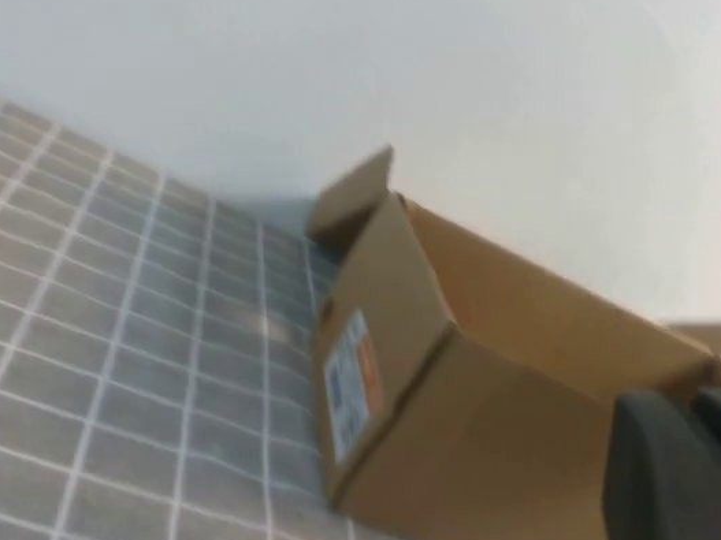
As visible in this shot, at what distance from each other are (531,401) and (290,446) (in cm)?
14.6

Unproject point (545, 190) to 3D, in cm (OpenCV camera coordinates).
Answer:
(17.9, -7.7, 80.5)

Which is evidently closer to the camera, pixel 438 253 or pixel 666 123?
pixel 438 253

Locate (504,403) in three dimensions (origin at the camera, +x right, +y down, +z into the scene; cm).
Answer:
(7.2, 6.8, 41.7)

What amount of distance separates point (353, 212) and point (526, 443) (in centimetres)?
31.5

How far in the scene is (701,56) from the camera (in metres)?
0.765

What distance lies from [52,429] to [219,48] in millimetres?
424

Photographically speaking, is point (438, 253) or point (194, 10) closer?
point (438, 253)

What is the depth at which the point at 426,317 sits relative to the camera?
0.429m

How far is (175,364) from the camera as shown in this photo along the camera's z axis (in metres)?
0.496

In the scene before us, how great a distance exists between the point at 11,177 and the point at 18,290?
0.511ft

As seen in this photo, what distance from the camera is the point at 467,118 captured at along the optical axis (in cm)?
76.8

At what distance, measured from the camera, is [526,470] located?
43.8 cm

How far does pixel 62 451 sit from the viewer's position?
385mm

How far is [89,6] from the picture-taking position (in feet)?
2.294

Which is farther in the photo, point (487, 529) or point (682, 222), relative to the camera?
point (682, 222)

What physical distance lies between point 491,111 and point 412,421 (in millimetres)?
426

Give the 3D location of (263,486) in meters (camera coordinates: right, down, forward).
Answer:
(-0.051, 0.114, 0.436)

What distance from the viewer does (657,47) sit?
29.83 inches

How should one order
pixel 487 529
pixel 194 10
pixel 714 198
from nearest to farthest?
pixel 487 529
pixel 194 10
pixel 714 198

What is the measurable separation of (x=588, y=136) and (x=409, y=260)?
0.370 meters

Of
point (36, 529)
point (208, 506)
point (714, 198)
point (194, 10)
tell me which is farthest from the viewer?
point (714, 198)

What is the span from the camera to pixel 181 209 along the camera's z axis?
2.334 ft
